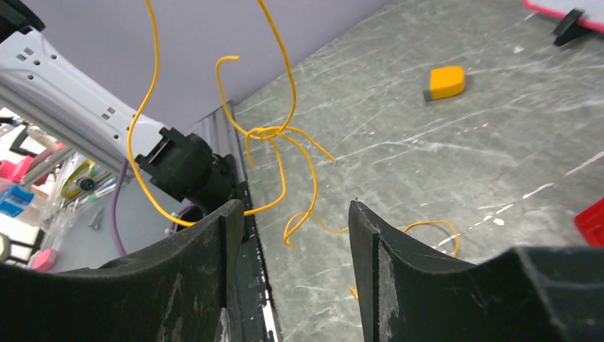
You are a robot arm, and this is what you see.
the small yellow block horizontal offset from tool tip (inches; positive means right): 7
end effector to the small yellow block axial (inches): 11
